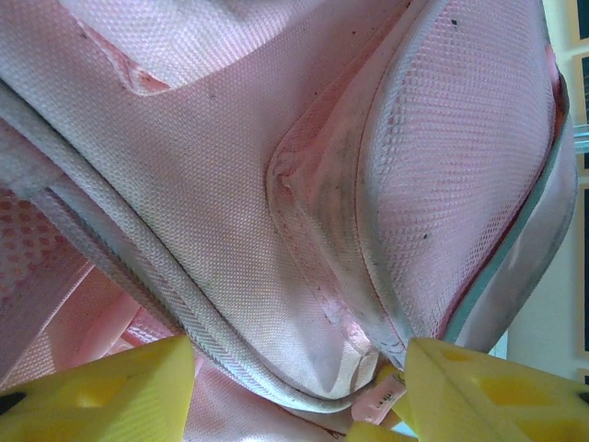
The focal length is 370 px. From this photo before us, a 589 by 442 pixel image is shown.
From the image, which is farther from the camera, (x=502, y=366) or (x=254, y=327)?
(x=254, y=327)

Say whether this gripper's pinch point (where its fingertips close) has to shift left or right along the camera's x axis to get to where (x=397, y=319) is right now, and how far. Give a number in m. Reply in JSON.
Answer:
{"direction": "right", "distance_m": 0.028}

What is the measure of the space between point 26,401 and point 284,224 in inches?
2.60

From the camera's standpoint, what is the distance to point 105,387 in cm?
7.1

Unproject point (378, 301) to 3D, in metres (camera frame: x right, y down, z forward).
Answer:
(0.024, 0.021, 0.100)

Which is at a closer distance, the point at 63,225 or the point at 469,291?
the point at 63,225

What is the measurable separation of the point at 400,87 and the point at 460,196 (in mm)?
42

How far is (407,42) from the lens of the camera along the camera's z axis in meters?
0.095

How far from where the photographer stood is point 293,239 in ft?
0.341

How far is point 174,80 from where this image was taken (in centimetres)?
7.4

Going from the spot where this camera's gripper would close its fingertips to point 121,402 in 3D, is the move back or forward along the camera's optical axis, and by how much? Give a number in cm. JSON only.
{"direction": "back", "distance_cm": 3.2}

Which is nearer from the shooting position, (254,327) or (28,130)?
(28,130)

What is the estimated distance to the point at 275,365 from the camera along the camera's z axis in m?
0.109

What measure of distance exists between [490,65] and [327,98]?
58 mm

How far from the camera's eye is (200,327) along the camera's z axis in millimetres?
89

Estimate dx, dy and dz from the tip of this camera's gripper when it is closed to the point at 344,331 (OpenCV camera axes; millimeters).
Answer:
(17, 4, 35)

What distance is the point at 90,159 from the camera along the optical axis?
0.070 m

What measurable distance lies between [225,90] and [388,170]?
45mm

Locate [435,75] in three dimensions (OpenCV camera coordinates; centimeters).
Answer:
(4.0, -4.1, 10.1)

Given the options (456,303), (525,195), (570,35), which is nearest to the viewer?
(456,303)

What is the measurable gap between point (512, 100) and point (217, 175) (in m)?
0.112

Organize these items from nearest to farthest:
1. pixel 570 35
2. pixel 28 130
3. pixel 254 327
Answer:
1. pixel 28 130
2. pixel 254 327
3. pixel 570 35

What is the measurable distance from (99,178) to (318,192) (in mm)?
50

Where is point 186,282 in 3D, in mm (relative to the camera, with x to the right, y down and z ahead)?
(-25, 14, 84)

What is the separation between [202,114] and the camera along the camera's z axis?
85mm

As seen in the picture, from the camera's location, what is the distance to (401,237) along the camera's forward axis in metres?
0.096

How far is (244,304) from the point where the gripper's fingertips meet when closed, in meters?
0.019
